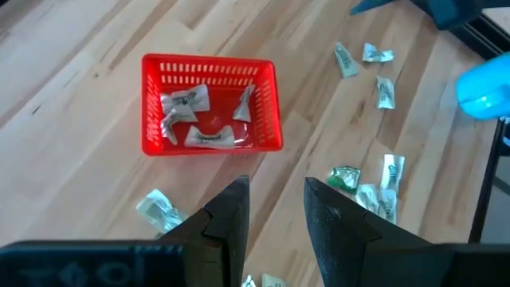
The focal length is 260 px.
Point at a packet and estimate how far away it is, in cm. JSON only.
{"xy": [220, 140], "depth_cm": 33.0}
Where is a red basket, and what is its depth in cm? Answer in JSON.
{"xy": [174, 72], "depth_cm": 30.7}
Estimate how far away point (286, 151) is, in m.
0.36
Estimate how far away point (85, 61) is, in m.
0.31
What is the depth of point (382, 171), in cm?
39.9
